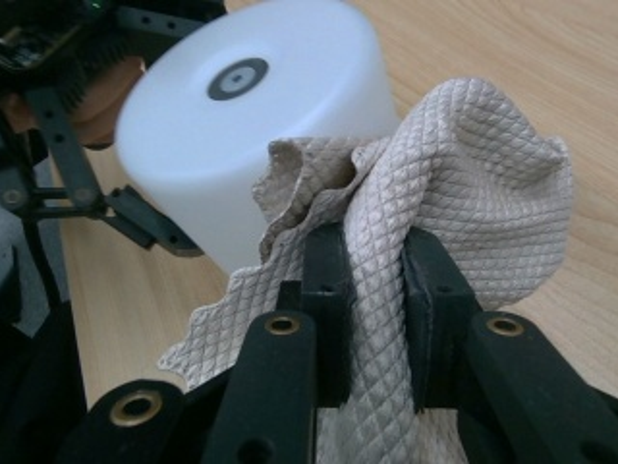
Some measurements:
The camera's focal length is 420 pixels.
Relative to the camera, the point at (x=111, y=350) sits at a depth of 24 centimeters.
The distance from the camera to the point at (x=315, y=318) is 7 centimeters.
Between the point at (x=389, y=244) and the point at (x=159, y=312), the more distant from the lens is the point at (x=159, y=312).
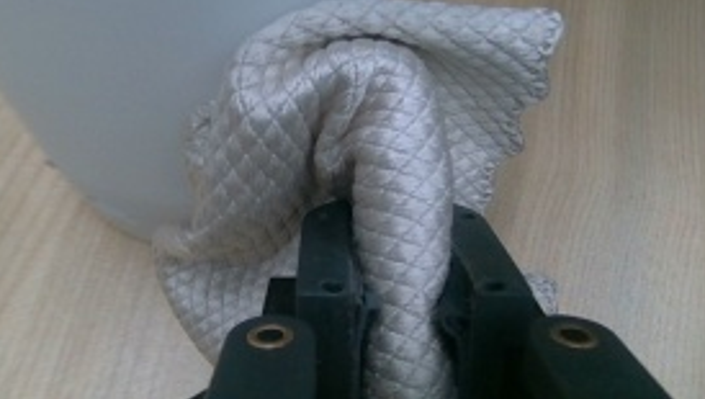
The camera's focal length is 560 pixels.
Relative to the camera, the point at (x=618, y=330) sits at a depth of 15 centimeters.
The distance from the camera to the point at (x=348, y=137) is 9 centimeters.
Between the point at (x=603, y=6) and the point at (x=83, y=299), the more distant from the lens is the point at (x=603, y=6).
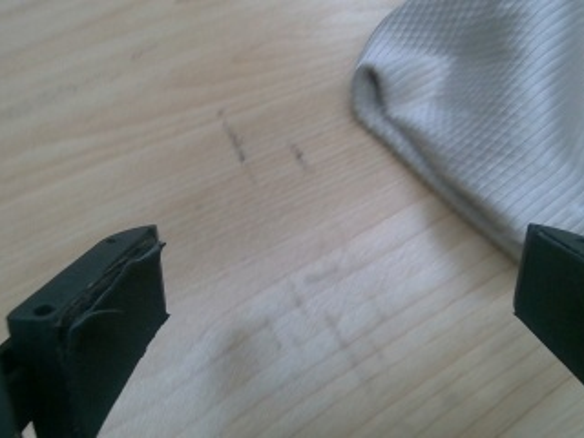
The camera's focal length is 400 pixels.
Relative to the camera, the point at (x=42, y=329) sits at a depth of 6 centimeters.
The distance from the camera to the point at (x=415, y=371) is 13 centimeters.
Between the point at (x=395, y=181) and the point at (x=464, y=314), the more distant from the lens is the point at (x=395, y=181).
